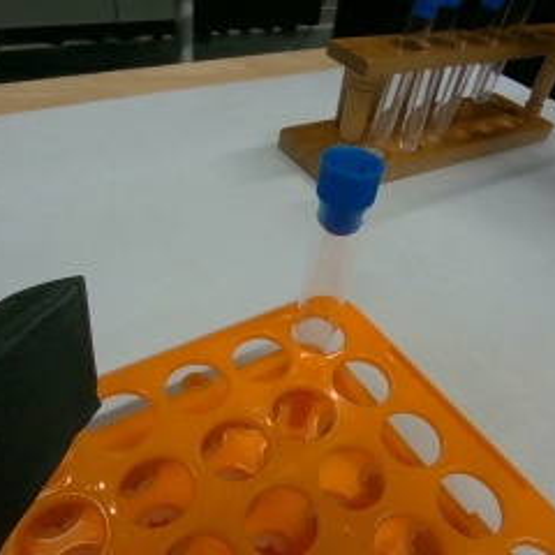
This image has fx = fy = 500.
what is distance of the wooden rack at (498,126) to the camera Roughly 41.1 centimeters
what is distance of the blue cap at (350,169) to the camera Roughly 12.4 centimeters
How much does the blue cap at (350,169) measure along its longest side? Roughly 2.3 centimeters
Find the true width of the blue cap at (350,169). Roughly 1.5 centimeters
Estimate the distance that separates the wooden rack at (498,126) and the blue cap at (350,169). Roughly 34.0 centimeters
